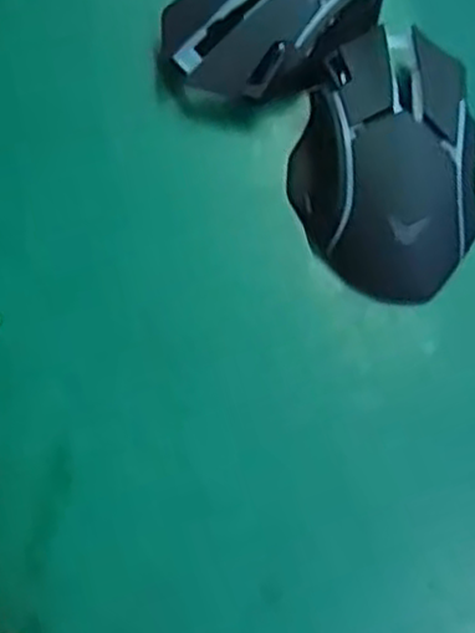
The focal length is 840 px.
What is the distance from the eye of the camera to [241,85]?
0.361 meters

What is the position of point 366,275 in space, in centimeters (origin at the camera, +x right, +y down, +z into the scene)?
(5.2, -1.7, 34.9)

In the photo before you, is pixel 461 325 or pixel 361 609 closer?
pixel 361 609

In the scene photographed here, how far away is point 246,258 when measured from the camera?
1.172 ft

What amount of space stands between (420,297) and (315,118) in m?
0.089

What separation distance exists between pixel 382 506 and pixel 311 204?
12.2 cm

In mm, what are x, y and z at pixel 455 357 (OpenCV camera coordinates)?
(86, 15, 352)

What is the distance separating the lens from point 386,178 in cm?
33.6

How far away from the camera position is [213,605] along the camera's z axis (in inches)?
12.67

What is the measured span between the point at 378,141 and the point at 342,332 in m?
0.078

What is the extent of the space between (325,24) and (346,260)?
10.4 cm

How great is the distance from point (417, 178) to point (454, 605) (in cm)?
15.5

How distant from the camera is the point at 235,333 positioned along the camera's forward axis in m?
0.347

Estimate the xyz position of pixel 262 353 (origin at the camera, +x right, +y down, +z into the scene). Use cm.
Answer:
(1.0, 1.4, 34.4)

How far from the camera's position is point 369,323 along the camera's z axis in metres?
0.349

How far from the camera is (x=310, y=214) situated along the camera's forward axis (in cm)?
35.9

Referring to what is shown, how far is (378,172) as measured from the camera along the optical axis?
1.105 feet

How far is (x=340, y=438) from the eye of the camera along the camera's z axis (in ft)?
1.100
